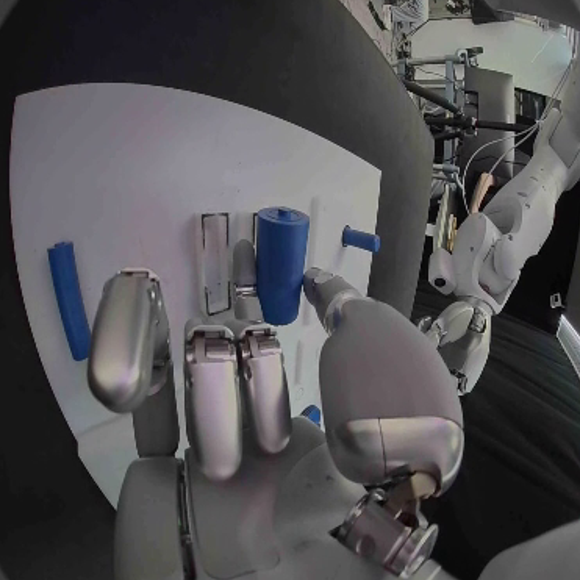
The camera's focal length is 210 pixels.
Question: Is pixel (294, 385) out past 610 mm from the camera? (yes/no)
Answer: no

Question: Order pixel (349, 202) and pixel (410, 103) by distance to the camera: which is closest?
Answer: pixel (349, 202)

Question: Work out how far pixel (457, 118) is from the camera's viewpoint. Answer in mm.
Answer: 538 mm

